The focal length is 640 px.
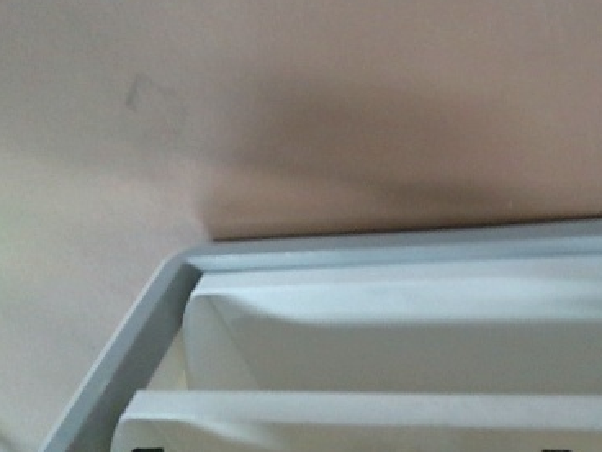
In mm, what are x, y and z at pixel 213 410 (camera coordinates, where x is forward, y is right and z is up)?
(235, -31, -67)

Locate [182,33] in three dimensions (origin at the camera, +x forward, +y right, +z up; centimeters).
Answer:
(24.5, -4.3, 7.1)

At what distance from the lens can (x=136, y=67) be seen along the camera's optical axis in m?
0.262

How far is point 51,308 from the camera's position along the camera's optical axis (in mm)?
398

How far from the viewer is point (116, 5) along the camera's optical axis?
24.6cm

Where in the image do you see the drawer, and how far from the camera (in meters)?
[521, 241], 0.241 meters

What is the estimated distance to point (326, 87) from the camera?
240 millimetres

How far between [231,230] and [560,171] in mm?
152

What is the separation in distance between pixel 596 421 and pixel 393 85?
133 mm

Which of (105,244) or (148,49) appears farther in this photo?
(105,244)

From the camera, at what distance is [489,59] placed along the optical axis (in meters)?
0.211

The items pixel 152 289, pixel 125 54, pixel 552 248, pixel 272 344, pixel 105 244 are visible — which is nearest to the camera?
pixel 552 248

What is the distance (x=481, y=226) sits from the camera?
0.260 meters

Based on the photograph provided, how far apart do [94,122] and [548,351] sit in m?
0.221

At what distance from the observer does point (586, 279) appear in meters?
0.229

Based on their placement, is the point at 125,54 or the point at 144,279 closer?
the point at 125,54

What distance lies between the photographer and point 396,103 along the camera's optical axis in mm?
234

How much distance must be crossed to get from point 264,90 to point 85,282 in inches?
7.07
